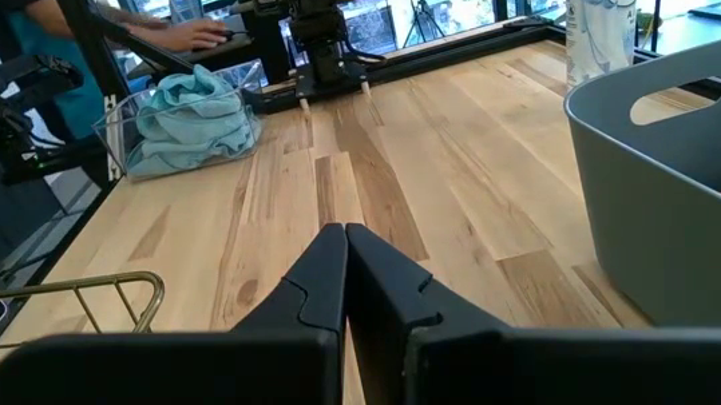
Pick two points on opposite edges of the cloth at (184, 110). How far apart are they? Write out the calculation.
Actual size ≈ 14.2 cm
Endpoints: (176, 75), (198, 166)
Size in pixels = √((198 - 176)² + (166 - 75)²) = 94 px
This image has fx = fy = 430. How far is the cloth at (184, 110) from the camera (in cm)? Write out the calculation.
Distance from the camera = focal length · actual size / size in pixels = 430 · 14.2 / 94 = 65.0 cm
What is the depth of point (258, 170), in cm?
58.0
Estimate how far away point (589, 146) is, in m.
0.231
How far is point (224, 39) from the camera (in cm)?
121.3
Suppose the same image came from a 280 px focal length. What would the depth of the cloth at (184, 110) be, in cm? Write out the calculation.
Distance from the camera = focal length · actual size / size in pixels = 280 · 14.2 / 94 = 42.3 cm
